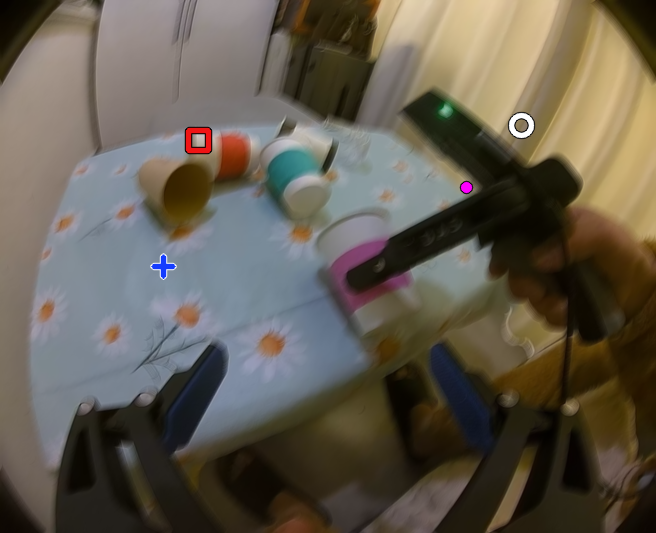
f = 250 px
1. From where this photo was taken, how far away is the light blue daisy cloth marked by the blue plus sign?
0.205 meters
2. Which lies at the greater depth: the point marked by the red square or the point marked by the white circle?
the point marked by the white circle
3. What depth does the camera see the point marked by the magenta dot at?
0.909 meters
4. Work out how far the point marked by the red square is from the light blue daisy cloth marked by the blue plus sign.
0.156 meters
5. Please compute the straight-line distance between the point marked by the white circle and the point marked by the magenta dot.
0.385 meters
